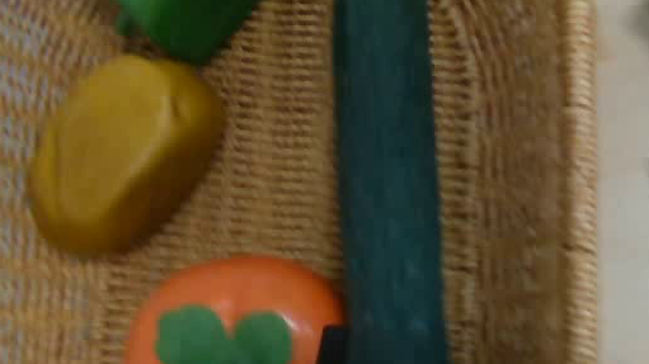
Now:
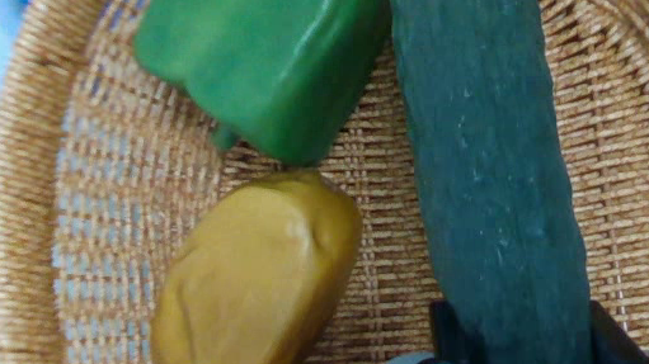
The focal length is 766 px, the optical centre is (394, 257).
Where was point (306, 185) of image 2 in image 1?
[177, 66]
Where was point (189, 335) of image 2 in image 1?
[58, 167]
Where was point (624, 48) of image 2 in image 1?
[449, 13]
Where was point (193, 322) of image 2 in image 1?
[63, 158]
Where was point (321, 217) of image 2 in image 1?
[183, 93]
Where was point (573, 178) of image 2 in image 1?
hidden
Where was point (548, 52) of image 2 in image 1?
hidden
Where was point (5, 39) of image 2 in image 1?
out of view
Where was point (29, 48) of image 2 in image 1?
out of view
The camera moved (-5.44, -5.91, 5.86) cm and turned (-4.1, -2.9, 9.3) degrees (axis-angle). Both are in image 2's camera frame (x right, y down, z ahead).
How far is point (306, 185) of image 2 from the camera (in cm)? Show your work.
Same point in image 1: (177, 66)
Lens distortion: small
Without the rotation = (177, 66) rotated by (4.1, 2.9, -9.3) degrees = (182, 45)
Shift in y = 45 − 185 = -140 px
Pixels from centre = 45 − 257 = -212 px
Depth = (focal length × move down − pixels from centre × move ahead) ÷ shift = (766 × (-5.91) − (-212) × 5.86) ÷ (-140) = (-4527.06 − (-1242.32)) ÷ (-140) = -3284.74 ÷ (-140) = 23.5 cm
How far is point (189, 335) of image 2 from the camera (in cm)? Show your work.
Same point in image 1: (58, 167)
Lens distortion: small
Without the rotation = (58, 167) rotated by (4.1, 2.9, -9.3) degrees = (86, 166)
Shift in y = 166 − 335 = -169 px
Pixels from centre = 166 − 257 = -91 px
Depth = (focal length × move down − pixels from centre × move ahead) ÷ shift = (766 × (-5.91) − (-91) × 5.86) ÷ (-169) = (-4527.06 − (-533.26)) ÷ (-169) = -3993.8 ÷ (-169) = 23.6 cm
